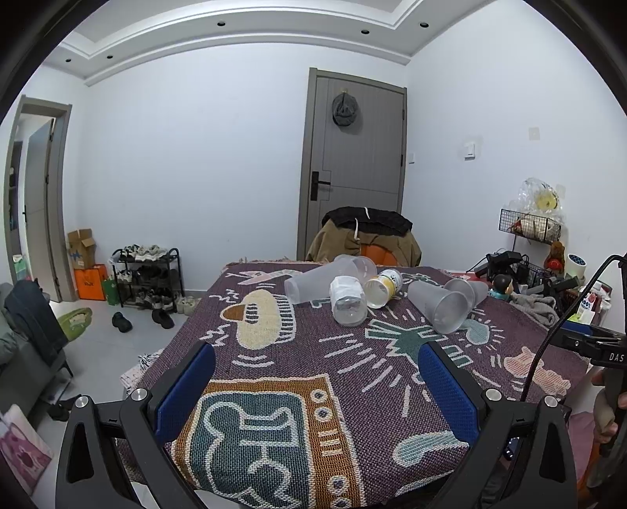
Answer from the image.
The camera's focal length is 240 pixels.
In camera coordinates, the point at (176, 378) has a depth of 7 centimeters.
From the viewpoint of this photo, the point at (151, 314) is 164 centimeters away.
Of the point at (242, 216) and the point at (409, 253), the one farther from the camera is the point at (242, 216).
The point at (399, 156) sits 184 centimeters from the camera.
